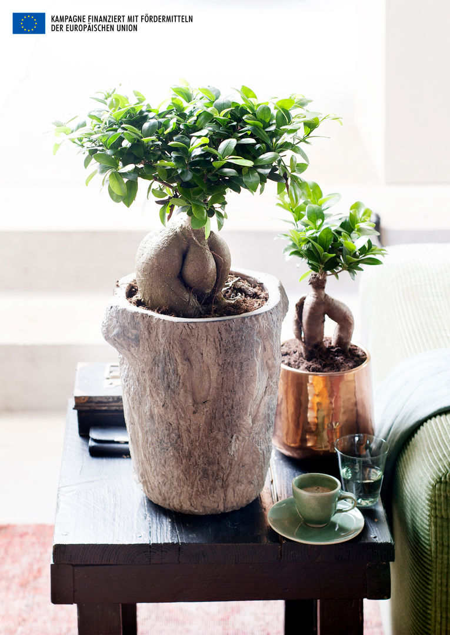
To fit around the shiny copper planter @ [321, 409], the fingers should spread 0.14 m.
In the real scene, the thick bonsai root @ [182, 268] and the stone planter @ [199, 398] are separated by 0.17 m, point to point.
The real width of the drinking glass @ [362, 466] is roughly 0.06 m.
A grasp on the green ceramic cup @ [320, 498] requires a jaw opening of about 0.07 m.
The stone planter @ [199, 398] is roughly 0.24 m across.
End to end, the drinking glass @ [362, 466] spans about 0.10 m.
